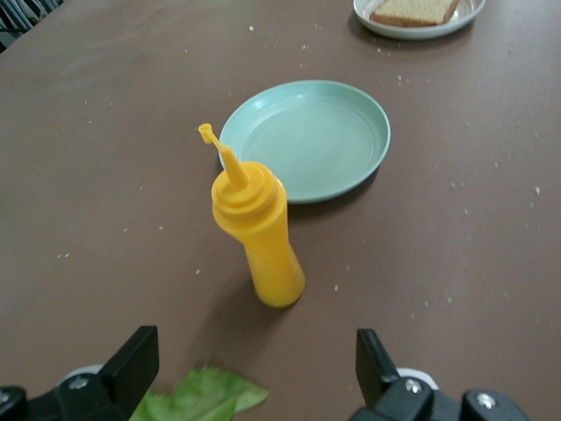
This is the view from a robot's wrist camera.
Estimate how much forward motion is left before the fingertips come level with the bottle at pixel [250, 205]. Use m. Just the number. 0.033
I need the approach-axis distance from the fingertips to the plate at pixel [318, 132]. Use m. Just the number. 0.272
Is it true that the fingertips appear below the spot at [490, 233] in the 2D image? Yes
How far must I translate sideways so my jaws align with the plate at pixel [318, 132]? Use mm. right by 58
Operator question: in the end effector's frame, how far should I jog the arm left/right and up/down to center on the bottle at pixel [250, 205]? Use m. left by 0.007 and up by 0.060
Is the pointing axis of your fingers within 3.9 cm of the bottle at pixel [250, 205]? No
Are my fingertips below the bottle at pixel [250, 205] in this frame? Yes
